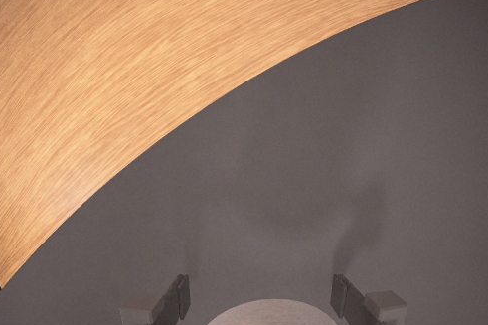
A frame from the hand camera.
Shift the hand to face pixel column 347, row 120: how much over and up or down? Right 2.5 inches, up 4.7 inches
If you want to line up with pixel column 209, row 213, is it a left or a right move? Left
Looking down the gripper's axis, how far ahead of the tips is pixel column 347, row 120? Around 0.6 inches
What is the depth gap between the gripper fingertips and pixel column 209, row 213, along the approach direction only? Around 0.7 inches
